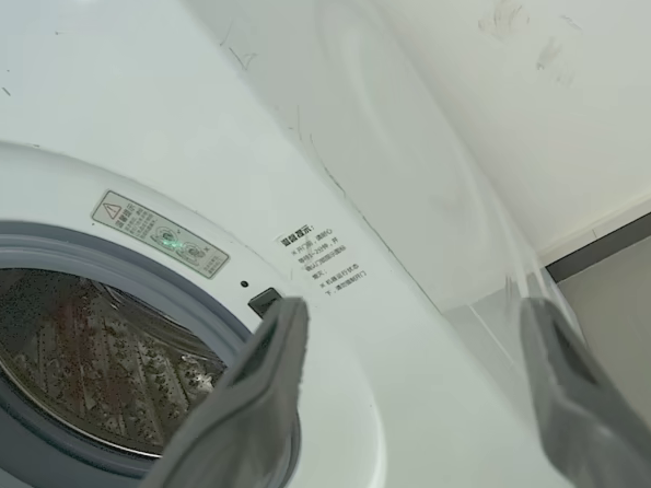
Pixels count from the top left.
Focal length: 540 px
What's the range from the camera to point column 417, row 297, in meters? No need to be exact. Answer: 0.33 m
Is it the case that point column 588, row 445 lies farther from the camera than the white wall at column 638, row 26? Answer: no
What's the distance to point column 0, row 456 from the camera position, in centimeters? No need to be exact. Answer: 54 cm
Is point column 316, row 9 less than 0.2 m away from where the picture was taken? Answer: no
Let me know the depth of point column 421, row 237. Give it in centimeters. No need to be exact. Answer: 38 cm
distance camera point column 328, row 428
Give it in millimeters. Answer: 426 mm
